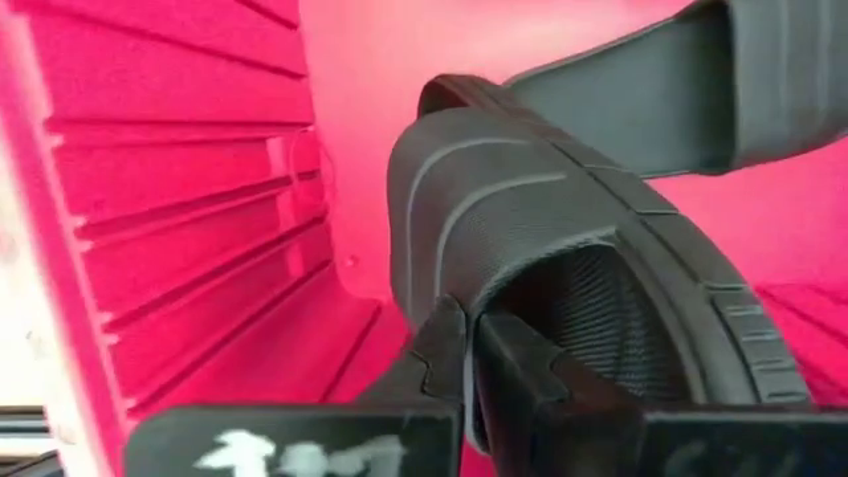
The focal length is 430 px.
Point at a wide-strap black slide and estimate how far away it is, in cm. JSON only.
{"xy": [537, 233], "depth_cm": 9.9}
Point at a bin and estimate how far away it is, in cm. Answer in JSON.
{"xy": [204, 117], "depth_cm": 19.0}
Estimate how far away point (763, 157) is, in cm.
26.1
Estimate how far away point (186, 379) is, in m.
0.174
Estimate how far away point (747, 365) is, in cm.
7.2
